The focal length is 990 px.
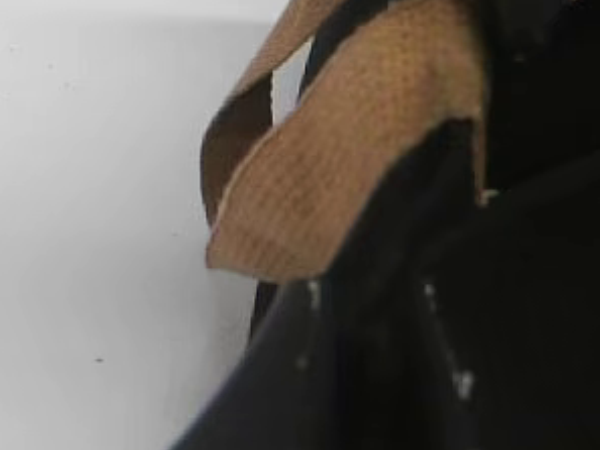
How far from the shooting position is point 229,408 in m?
0.091

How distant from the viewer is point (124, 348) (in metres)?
0.324

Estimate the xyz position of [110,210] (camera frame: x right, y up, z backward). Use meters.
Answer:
(-0.067, 0.005, -0.357)

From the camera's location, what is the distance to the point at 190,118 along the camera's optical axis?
1.234 feet

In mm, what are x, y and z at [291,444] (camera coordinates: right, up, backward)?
(-1, -18, -85)

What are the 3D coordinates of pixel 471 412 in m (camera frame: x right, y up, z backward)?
(0.015, -0.016, -0.089)

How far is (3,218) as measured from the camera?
36.0 cm

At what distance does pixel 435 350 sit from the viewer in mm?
99

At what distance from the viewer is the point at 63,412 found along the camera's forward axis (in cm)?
31.3

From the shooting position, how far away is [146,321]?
32.8 centimetres

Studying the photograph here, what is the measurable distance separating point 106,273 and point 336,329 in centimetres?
24.6

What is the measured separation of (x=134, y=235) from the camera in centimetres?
34.9

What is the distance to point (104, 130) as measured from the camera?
379 mm
